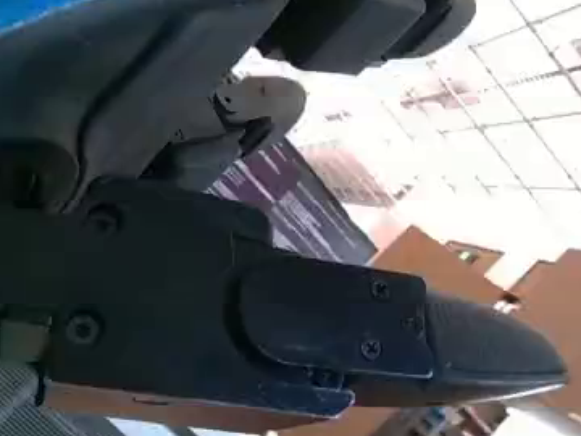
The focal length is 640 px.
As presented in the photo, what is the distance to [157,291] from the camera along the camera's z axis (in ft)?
0.258

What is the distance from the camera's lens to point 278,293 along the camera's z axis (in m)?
0.095

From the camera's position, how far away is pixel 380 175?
552.1 centimetres

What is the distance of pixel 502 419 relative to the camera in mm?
3289

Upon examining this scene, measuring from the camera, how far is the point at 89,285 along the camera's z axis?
7.4 cm
